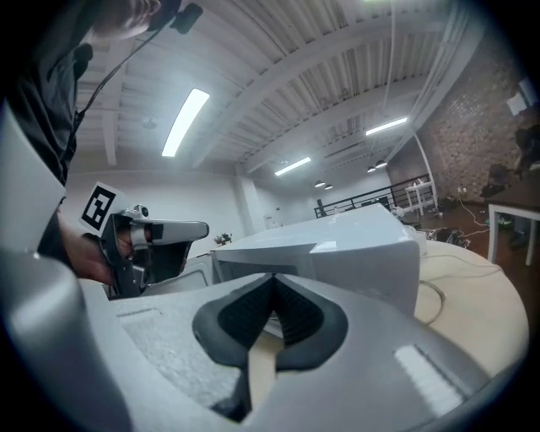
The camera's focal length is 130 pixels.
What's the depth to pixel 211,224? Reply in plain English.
Approximately 254 cm.
